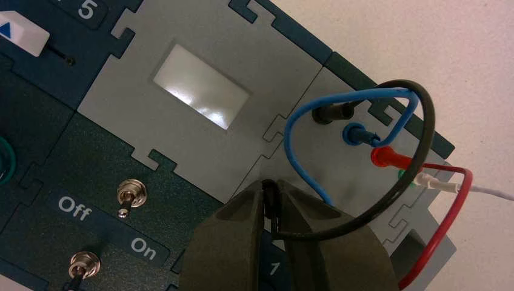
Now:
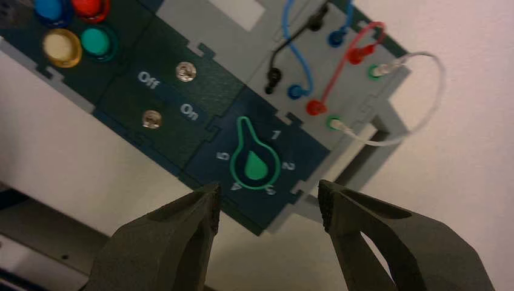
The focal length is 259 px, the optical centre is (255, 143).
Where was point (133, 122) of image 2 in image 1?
[55, 269]
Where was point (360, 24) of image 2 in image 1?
[387, 111]
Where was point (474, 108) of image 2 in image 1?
[503, 173]
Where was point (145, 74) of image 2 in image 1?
[67, 200]
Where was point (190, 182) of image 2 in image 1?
out of view
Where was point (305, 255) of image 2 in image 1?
out of view
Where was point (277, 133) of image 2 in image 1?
[276, 265]
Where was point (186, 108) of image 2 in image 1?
[139, 244]
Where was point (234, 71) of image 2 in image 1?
[207, 187]
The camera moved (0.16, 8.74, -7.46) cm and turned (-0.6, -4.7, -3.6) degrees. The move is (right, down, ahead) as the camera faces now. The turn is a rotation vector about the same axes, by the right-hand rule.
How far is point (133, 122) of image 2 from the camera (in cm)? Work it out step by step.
Same point in image 1: (55, 269)
Lens distortion: small
With the camera's turn undone = (55, 269) rotated by (0.6, 4.7, 3.6) degrees = (81, 247)
Disparity in y = 247 − 122 = 125 px
Pixels from centre = 247 − 143 = 104 px
Depth = (focal length × move down − pixels from centre × move ahead) / disparity = (259 × 8.74 − 104 × (-7.46)) / 125 = (2263.66 − (-775.84)) / 125 = 3039.5 / 125 = 24.3 cm
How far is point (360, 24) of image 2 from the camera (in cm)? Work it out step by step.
Same point in image 1: (387, 111)
Lens distortion: small
With the camera's turn undone = (387, 111) rotated by (0.6, 4.7, 3.6) degrees = (417, 116)
Disparity in y = 116 − 24 = 92 px
Pixels from centre = 116 − 143 = -27 px
Depth = (focal length × move down − pixels from centre × move ahead) / disparity = (259 × 8.74 − (-27) × (-7.46)) / 92 = (2263.66 − 201.42) / 92 = 2062.24 / 92 = 22.4 cm
